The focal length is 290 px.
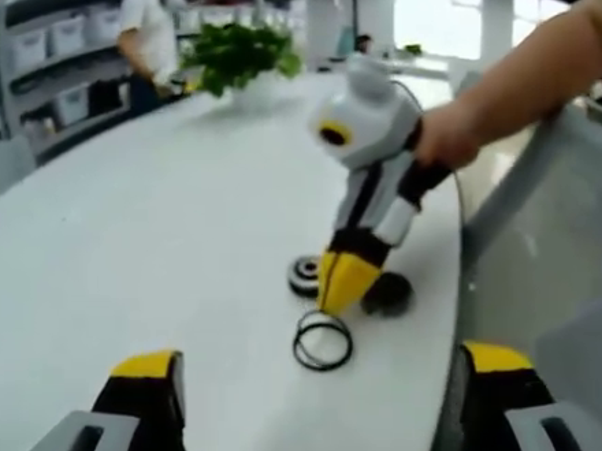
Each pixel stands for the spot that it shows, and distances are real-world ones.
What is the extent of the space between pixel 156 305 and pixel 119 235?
0.16 m

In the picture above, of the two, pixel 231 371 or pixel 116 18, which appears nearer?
pixel 231 371

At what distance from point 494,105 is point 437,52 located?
484.0cm

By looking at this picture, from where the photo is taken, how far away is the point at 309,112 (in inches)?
31.21

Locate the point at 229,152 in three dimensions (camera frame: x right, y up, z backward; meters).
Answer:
(-0.148, 0.149, -0.573)

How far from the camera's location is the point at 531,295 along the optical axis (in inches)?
7.77

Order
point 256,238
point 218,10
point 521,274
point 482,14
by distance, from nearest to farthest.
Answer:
point 521,274, point 256,238, point 218,10, point 482,14

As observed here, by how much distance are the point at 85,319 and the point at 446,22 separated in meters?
5.20

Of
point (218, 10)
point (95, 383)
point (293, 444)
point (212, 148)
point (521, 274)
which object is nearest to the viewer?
point (293, 444)

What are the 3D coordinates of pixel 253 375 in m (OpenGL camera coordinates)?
(-0.037, -0.113, -0.198)

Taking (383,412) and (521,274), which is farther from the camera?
(521,274)

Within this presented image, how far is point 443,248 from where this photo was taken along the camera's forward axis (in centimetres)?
29.6

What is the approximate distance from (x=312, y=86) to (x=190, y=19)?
2.03 metres

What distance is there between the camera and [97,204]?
0.44m

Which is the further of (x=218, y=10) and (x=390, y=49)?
(x=390, y=49)

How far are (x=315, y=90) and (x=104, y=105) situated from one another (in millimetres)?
1772

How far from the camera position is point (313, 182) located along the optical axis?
17.19 inches

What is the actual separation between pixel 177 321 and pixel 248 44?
29.19 inches

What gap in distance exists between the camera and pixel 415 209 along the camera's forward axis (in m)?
0.20

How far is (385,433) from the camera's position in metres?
0.15

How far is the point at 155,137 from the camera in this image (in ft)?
2.44

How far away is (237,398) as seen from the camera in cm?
18.2

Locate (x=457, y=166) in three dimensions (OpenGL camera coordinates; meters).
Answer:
(0.140, 0.053, -0.230)
